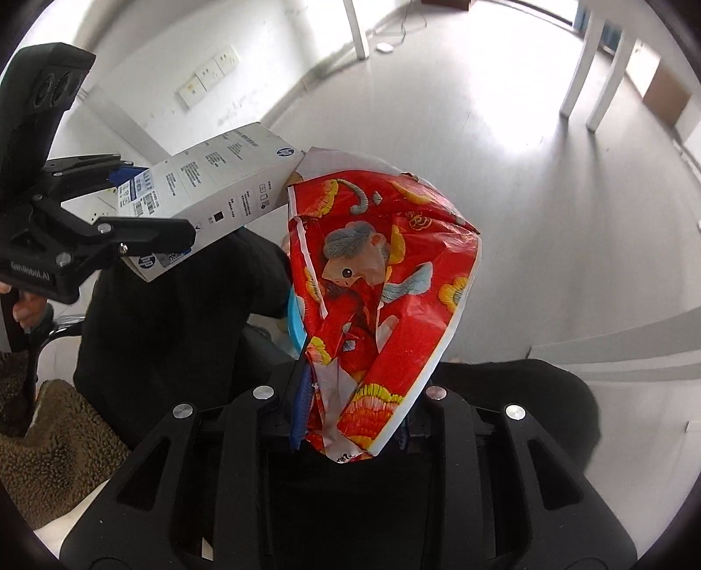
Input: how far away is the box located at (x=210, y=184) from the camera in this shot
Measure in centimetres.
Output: Around 12.4 centimetres.
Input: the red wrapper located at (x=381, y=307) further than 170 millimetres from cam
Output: no
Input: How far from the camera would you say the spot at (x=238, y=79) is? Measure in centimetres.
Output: Somewhere near 65.8 centimetres.
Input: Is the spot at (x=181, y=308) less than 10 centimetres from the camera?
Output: no
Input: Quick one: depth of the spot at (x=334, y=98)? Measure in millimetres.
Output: It's 835 millimetres away.
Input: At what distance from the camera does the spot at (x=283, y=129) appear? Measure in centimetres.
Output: 83.6 centimetres from the camera.
